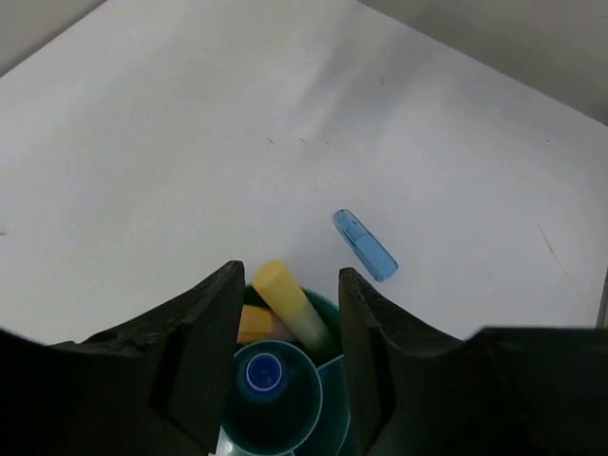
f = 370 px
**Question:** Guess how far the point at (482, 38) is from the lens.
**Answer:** 55.3 centimeters, roughly.

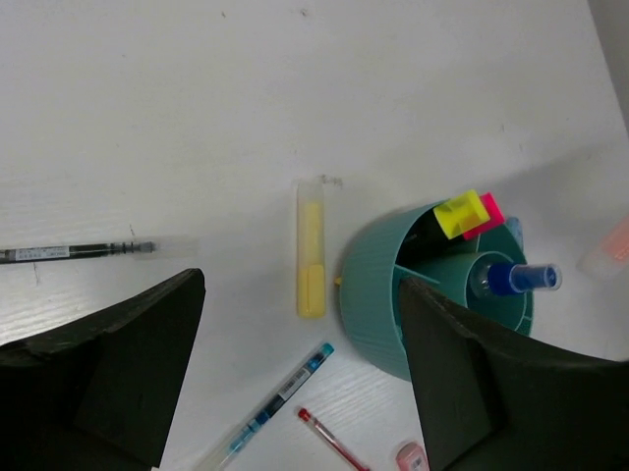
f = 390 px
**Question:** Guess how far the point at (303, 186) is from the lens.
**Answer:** 34.9 centimeters, roughly.

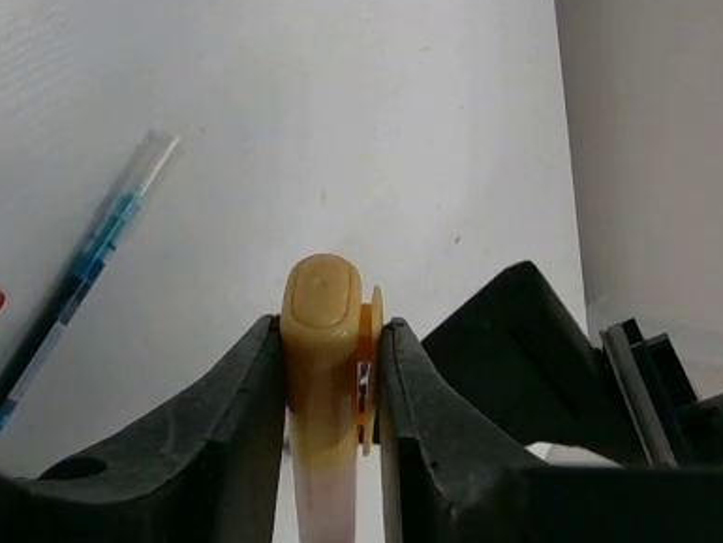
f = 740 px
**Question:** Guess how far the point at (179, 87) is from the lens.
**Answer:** 28.8 centimeters, roughly.

